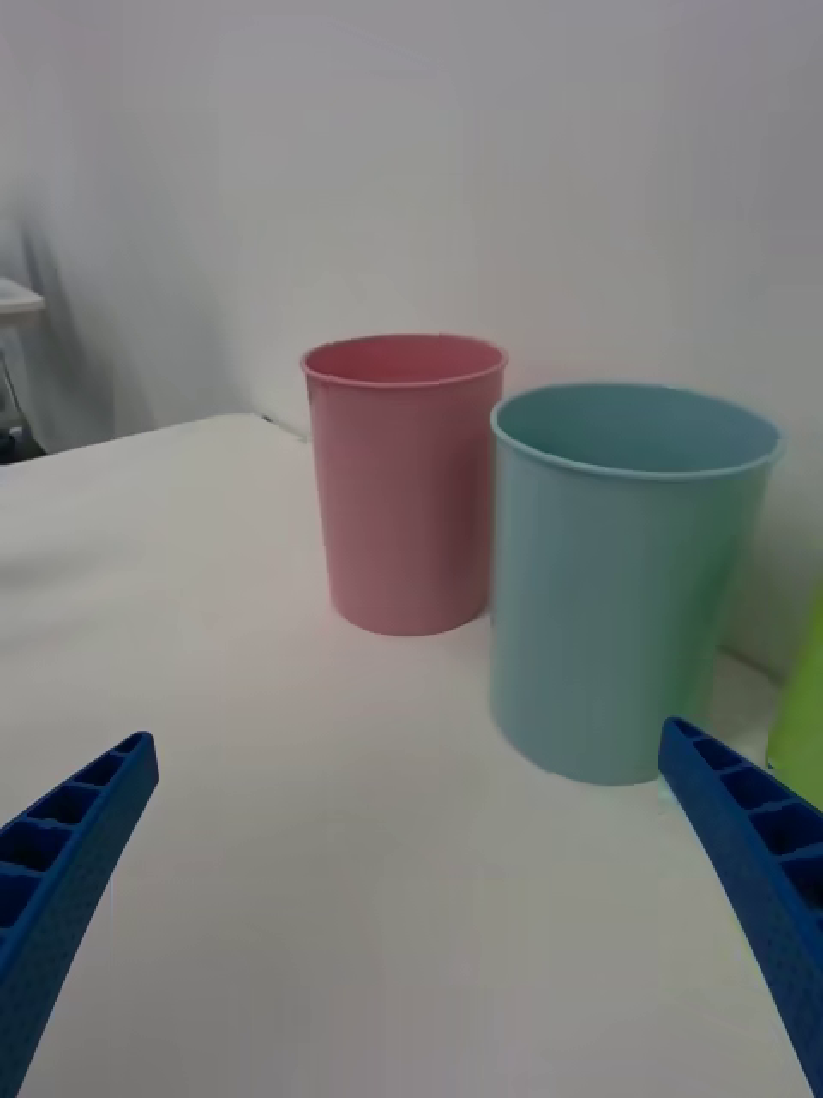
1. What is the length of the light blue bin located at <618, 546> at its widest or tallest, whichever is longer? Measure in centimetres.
Best guess, 26.4 cm.
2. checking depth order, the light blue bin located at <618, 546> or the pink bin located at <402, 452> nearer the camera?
Closer: the light blue bin
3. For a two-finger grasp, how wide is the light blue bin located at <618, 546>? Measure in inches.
Approximately 5.4 in.
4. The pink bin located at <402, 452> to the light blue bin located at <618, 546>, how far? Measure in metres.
It comes to 0.199 m.
